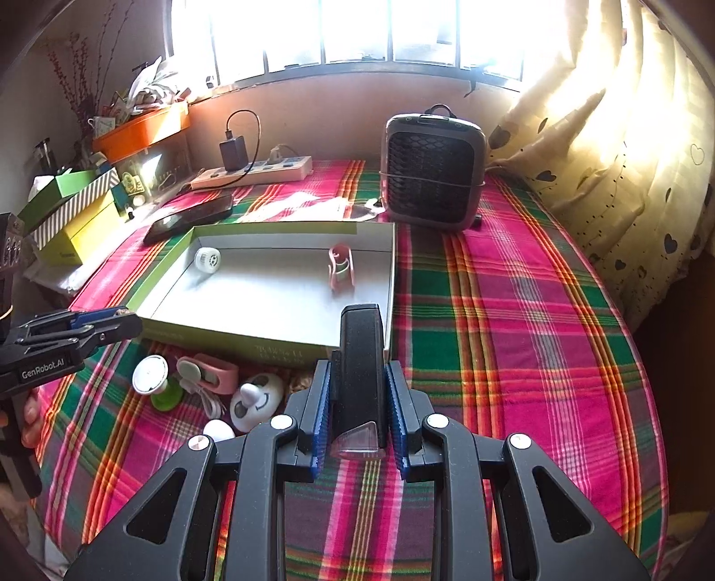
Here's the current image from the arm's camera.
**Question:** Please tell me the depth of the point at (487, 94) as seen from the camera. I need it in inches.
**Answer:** 15.3

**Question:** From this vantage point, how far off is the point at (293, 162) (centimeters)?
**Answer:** 46.2

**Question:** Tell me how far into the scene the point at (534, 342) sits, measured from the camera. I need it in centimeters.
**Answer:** 19.7

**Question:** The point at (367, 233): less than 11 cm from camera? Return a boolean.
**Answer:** False

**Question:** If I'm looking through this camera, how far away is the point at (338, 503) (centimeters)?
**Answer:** 12.7

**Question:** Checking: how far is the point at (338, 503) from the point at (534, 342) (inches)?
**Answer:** 7.6

